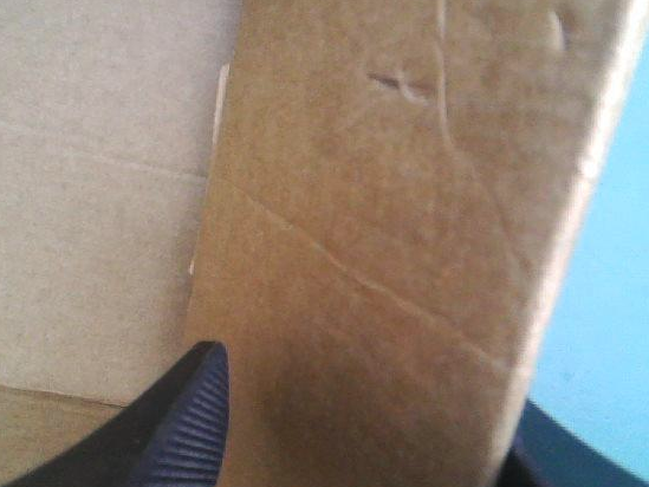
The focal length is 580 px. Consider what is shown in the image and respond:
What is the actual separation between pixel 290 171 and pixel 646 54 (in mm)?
135

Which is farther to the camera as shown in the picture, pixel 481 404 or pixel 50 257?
pixel 50 257

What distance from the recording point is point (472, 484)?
83 mm

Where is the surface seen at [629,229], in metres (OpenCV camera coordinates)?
(0.103, -0.005, 0.198)

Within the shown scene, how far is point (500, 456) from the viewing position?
8.3 cm

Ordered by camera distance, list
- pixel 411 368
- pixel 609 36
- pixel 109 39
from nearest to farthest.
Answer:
pixel 609 36, pixel 411 368, pixel 109 39

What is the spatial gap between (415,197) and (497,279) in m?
0.021

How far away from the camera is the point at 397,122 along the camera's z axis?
99 millimetres

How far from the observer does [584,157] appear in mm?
72

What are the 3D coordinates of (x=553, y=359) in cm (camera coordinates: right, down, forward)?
(7.9, 4.0, 20.2)

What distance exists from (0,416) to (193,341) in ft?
0.210

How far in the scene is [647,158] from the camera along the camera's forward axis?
0.640ft

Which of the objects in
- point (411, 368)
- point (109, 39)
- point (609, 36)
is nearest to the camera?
point (609, 36)

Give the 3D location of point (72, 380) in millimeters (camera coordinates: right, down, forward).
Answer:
(-82, 45, 194)

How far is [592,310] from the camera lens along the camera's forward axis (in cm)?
20.1

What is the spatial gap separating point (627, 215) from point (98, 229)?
0.175 metres

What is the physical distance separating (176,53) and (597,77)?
144mm

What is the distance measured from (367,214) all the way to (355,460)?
0.143 feet

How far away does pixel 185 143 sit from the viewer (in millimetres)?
188

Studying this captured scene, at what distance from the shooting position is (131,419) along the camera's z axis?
0.088m

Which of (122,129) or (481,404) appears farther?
(122,129)

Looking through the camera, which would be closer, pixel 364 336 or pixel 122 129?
pixel 364 336

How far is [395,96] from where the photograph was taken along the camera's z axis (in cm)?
10.0
